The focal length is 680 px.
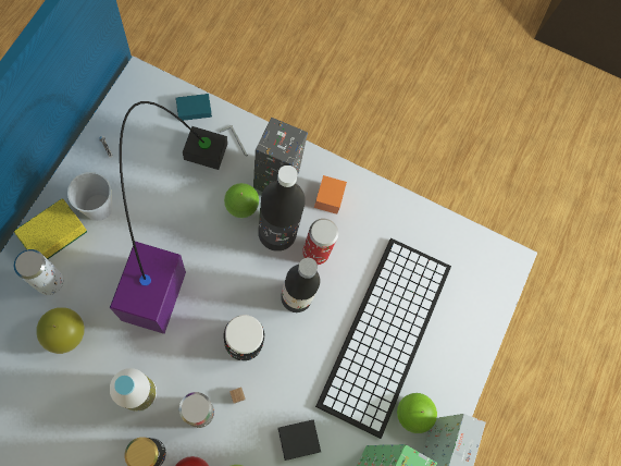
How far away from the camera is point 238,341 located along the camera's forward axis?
46.39 inches

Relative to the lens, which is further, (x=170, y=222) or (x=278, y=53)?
(x=278, y=53)

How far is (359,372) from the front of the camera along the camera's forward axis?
49.71 inches

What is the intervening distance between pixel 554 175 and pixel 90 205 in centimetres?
157.3

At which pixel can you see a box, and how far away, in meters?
(454, 444), 1.082 meters

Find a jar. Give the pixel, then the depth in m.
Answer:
(244,338), 1.181 m

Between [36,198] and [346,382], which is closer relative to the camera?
[346,382]

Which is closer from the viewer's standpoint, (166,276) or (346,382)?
(166,276)

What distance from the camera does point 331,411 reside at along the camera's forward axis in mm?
1237

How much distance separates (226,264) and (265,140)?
0.264 metres

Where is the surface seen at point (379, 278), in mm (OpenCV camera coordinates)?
(131, 87, 1319)

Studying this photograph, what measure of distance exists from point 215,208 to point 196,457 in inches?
18.58

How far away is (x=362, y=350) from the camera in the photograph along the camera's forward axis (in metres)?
1.274

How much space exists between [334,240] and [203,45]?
1.337m

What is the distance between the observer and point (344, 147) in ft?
7.354

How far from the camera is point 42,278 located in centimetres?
116.3

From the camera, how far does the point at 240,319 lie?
119.0 cm

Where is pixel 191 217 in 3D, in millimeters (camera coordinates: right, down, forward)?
(-234, -31, 1336)

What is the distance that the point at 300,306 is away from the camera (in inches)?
48.93

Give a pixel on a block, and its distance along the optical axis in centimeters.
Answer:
[330, 194], 133.7 centimeters
